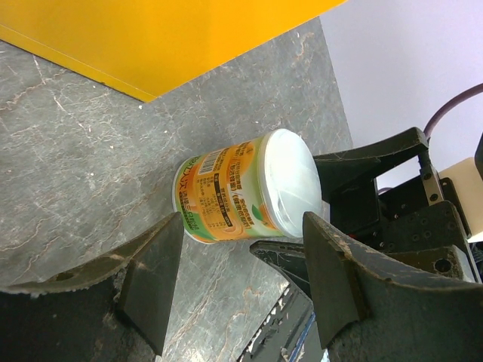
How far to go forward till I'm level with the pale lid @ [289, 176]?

About 43 mm along the axis.

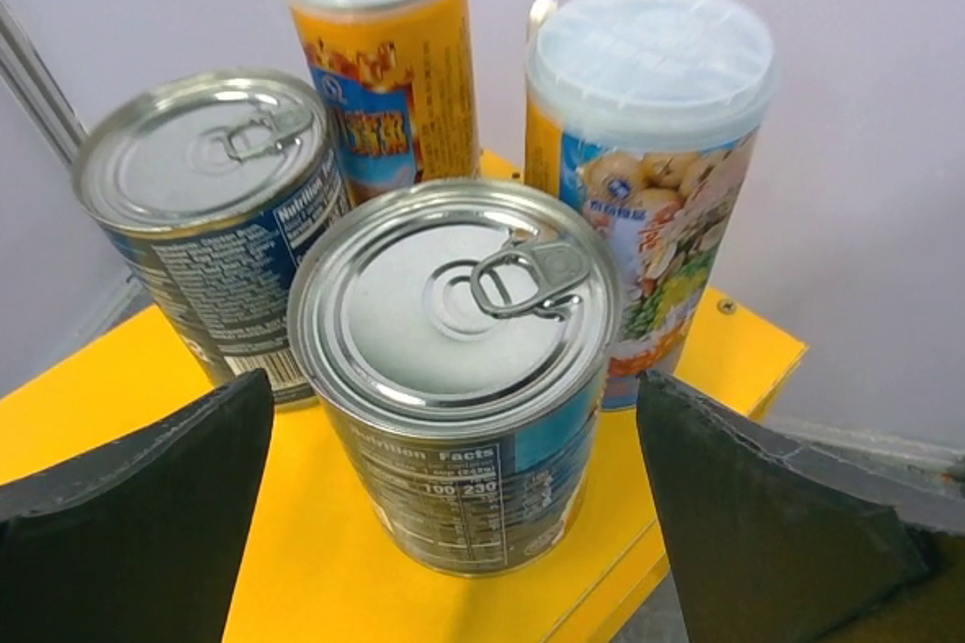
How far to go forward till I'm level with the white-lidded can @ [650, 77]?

About 68 mm along the axis.

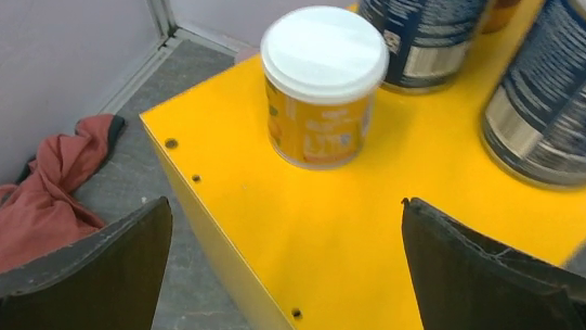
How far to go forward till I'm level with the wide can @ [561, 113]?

About 71 mm along the axis.

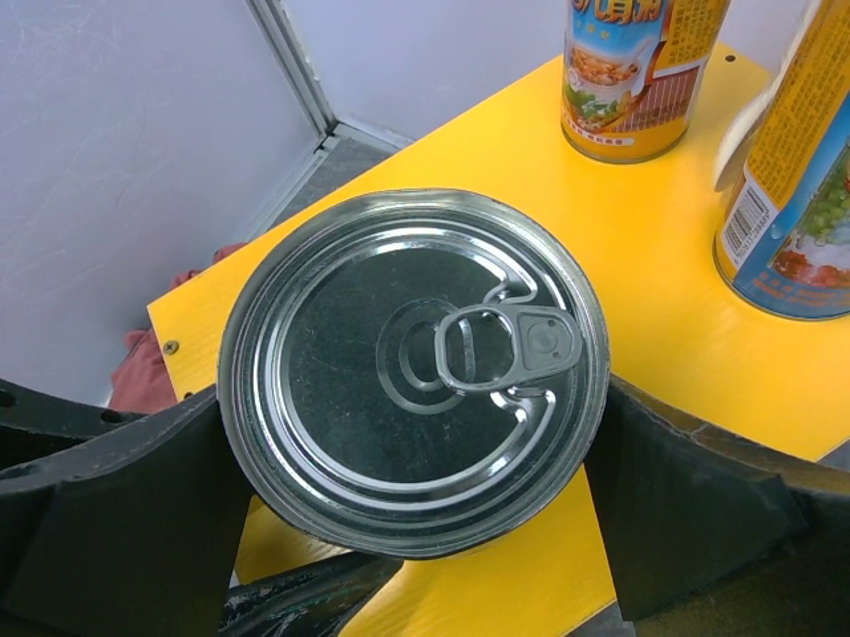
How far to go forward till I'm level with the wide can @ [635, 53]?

About 133 mm along the axis.

